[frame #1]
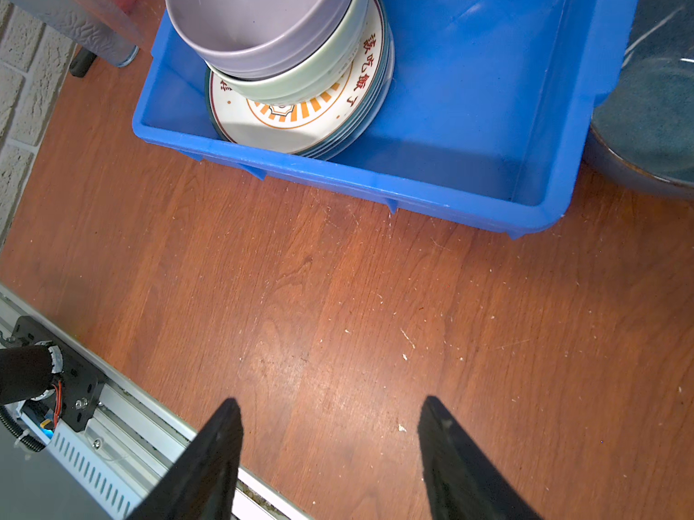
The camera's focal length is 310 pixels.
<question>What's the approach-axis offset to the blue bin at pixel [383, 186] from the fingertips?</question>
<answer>~5.3 inches</answer>
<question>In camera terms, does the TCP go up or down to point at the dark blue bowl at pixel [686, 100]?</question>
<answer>up</answer>
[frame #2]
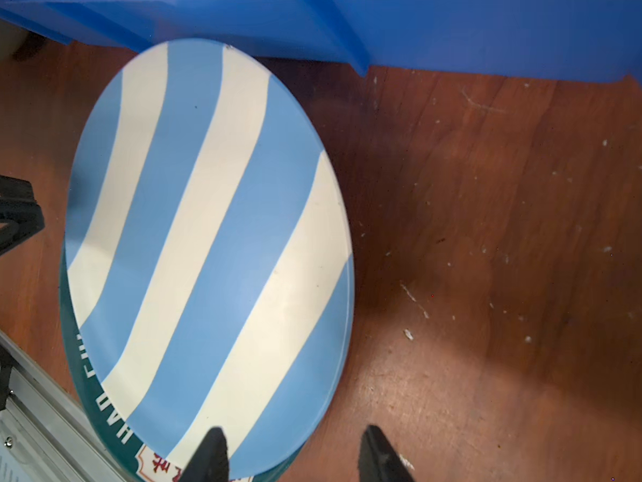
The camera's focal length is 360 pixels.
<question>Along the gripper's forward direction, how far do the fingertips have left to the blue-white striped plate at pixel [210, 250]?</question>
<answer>~3.8 inches</answer>
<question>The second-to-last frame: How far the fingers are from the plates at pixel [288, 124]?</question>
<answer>~10.9 inches</answer>
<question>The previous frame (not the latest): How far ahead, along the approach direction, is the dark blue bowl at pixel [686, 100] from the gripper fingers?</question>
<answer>~7.2 inches</answer>
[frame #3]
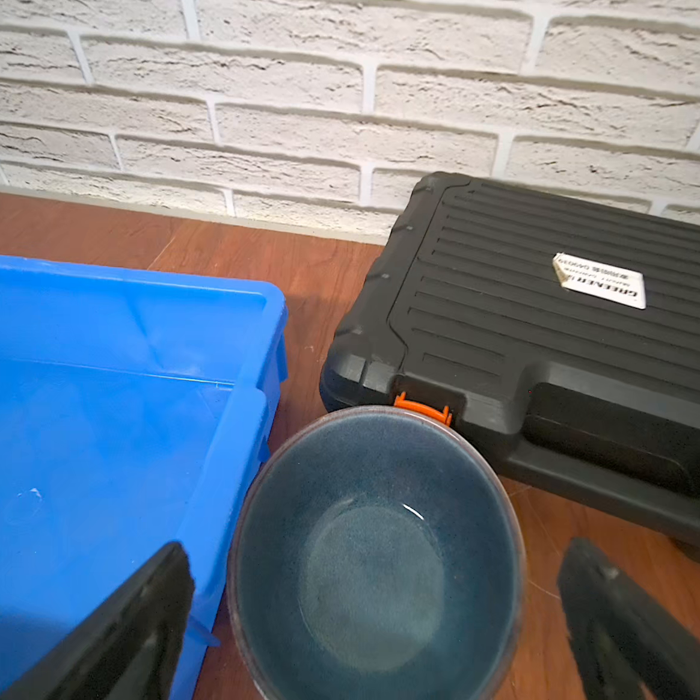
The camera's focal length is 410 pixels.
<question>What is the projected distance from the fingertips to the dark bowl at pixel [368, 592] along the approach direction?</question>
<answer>~3.3 inches</answer>
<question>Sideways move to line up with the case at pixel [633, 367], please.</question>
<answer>6.6 inches to the right</answer>
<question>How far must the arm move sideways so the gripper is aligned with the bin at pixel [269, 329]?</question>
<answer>2.3 inches to the left</answer>
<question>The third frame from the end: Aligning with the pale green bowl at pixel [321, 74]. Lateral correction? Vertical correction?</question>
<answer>0.1 inches to the left, 3.4 inches up</answer>
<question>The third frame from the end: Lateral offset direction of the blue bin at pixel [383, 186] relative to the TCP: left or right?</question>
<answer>right</answer>
